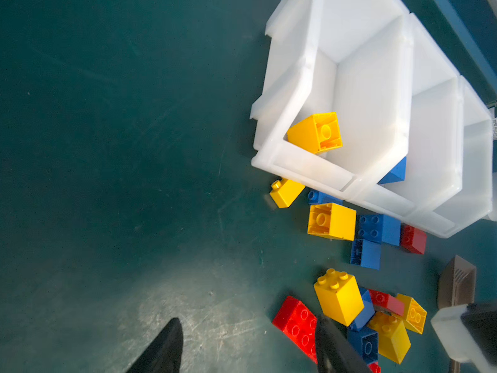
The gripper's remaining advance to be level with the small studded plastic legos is 8.4cm.
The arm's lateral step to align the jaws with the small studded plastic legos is 9.1cm right.
